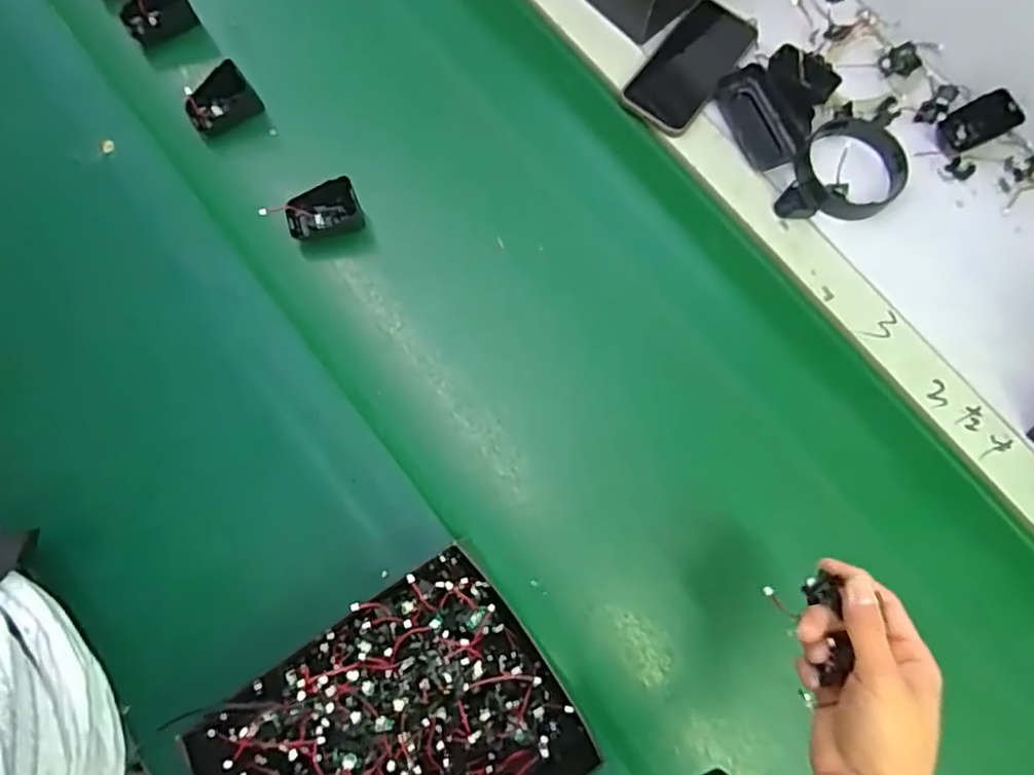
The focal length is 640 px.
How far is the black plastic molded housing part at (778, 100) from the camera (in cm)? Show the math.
Opposite edges: (731, 134), (841, 77)
Actual span ≈ 12.3 cm
Apparent span = sqrt((841 - 731)^2 + (134 - 77)^2) = 124 px
Depth = focal length * actual span / apparent span = 640 * 12.3 / 124 = 63.5 cm
